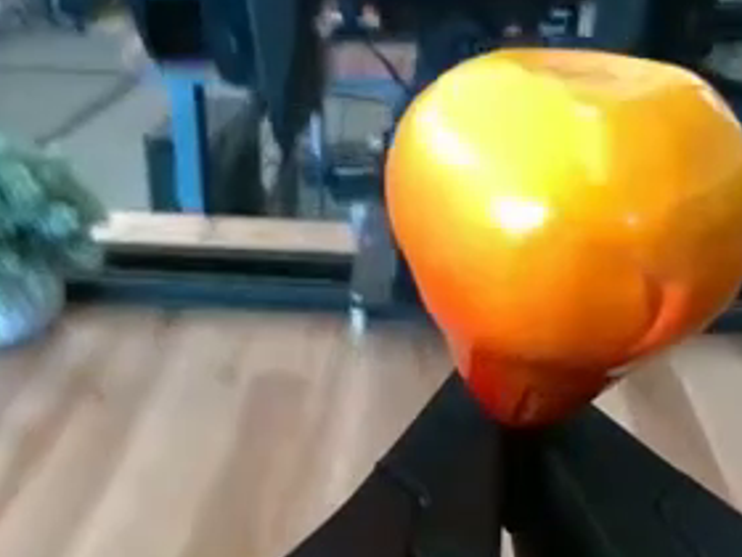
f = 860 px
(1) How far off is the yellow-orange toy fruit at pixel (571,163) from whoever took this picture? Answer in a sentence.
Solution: In camera coordinates, the yellow-orange toy fruit at pixel (571,163) has a depth of 7.8 centimetres.
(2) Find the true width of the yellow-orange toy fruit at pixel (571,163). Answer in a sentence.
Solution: A grasp on the yellow-orange toy fruit at pixel (571,163) requires a jaw opening of about 3.5 centimetres.
